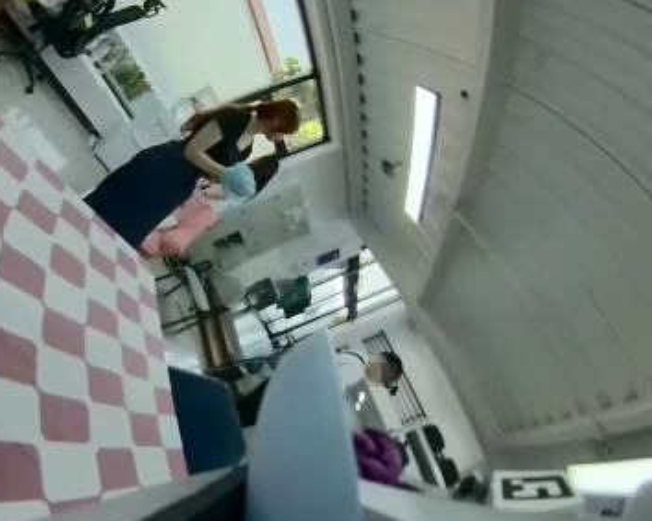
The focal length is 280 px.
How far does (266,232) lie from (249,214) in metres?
0.43

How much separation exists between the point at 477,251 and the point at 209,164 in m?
2.52

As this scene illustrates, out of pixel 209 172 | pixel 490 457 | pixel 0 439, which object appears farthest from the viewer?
pixel 490 457

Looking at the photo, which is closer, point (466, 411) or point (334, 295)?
point (466, 411)

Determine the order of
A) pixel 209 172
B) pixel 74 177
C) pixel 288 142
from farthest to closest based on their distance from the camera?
pixel 288 142, pixel 74 177, pixel 209 172

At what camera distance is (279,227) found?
3.98 m

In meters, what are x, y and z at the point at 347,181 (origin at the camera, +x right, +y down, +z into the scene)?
(0.349, -1.250, 4.584)

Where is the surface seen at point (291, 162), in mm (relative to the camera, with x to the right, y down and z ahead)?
(-435, -1375, 3951)

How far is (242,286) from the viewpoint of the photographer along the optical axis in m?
2.74

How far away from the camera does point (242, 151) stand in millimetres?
1471

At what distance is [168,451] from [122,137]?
3.02 m

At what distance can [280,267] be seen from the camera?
4814mm

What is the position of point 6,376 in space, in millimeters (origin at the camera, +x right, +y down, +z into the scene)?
(-364, 112, 167)

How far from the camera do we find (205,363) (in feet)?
8.77

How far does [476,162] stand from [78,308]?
2.61 metres

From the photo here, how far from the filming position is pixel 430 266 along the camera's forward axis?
10.737 ft

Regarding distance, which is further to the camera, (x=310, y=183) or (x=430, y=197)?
(x=310, y=183)

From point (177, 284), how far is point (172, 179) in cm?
159.5

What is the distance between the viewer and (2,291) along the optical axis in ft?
0.70

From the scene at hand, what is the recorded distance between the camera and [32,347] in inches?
8.83

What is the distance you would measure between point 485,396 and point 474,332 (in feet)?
2.71

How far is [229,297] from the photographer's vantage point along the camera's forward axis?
2544 mm
